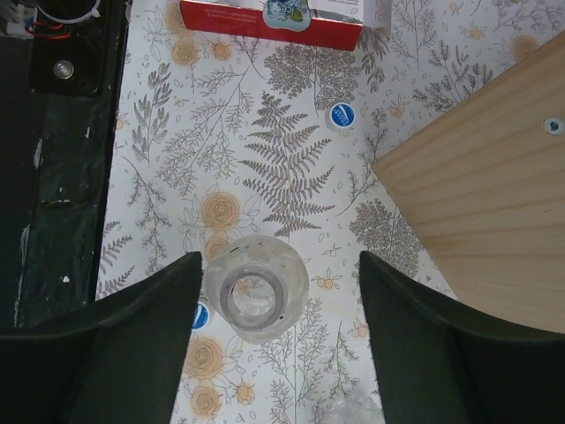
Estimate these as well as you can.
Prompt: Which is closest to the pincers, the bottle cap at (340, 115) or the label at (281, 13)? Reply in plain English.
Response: That's the bottle cap.

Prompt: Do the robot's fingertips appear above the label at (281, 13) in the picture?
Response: No.

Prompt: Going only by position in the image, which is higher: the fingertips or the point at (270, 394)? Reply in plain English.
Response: In the image, the fingertips appear higher than the point at (270, 394).

